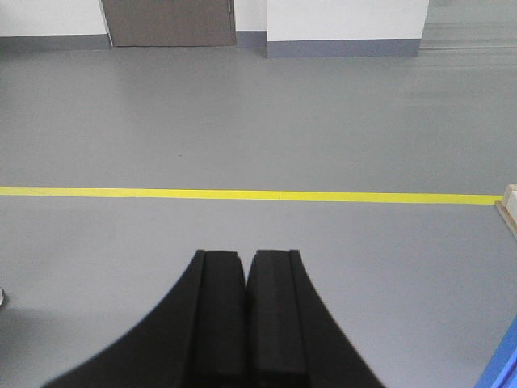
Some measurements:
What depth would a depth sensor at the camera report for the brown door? 2.856 meters
